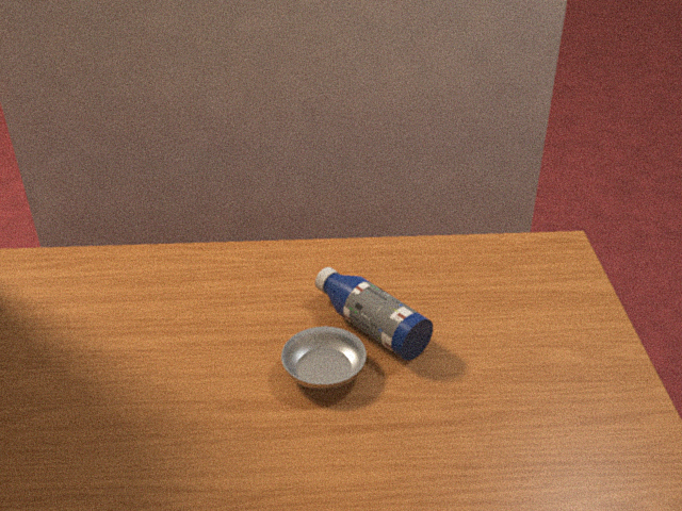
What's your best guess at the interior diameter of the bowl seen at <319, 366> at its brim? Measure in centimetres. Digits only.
8.8
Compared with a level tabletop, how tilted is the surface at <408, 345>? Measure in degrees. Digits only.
89
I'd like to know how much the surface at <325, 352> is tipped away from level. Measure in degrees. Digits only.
1
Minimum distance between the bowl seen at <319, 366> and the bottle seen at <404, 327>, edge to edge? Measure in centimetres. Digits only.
1.7
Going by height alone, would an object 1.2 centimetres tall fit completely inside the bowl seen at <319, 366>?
Yes.
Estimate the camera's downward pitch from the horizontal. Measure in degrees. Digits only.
36
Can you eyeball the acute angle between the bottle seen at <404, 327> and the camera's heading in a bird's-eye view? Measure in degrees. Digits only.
42
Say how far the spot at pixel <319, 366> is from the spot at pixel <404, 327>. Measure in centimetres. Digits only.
10.2
